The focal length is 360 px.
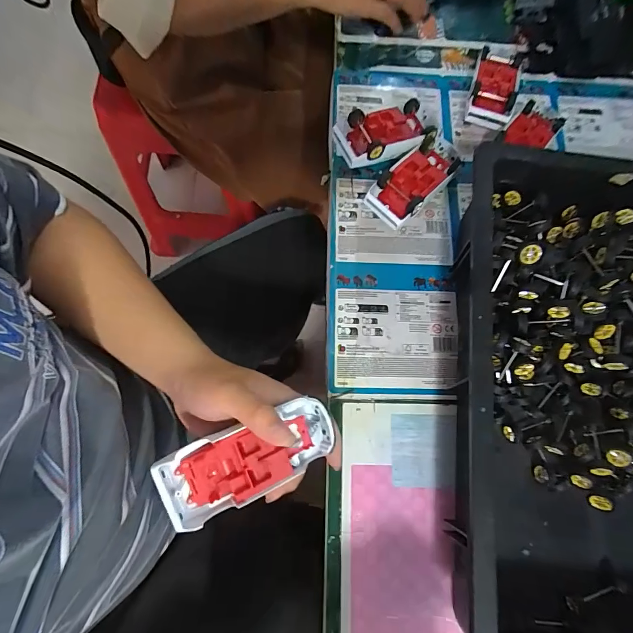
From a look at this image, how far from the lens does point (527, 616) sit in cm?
27.6

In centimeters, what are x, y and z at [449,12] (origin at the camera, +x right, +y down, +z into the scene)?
(19.2, -42.6, 54.5)

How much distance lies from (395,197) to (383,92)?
0.170 m

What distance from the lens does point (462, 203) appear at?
439 mm

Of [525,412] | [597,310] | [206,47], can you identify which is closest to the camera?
[597,310]

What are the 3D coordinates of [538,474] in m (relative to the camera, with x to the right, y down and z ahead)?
(0.212, 0.150, 0.313)

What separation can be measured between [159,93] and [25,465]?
0.633 metres

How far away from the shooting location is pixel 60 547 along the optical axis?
0.809ft

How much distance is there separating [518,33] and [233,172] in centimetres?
50.5

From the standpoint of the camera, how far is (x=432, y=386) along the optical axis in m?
0.361

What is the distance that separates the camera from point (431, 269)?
406 millimetres

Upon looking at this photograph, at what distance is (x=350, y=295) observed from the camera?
15.60 inches

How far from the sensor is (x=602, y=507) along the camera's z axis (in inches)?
11.25

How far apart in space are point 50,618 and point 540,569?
15.55 inches

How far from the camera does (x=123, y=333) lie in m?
0.349

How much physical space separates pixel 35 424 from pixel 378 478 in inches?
11.02

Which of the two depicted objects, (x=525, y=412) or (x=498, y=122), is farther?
(x=498, y=122)

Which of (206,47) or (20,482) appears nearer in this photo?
(20,482)

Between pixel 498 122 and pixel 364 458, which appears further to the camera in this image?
pixel 498 122

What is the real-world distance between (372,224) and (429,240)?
0.225ft

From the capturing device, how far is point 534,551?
0.301m

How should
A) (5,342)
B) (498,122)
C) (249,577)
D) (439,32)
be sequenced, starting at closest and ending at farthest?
(5,342) < (249,577) < (498,122) < (439,32)

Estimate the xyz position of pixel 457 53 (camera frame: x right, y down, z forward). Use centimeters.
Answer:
(19.6, -35.5, 51.8)
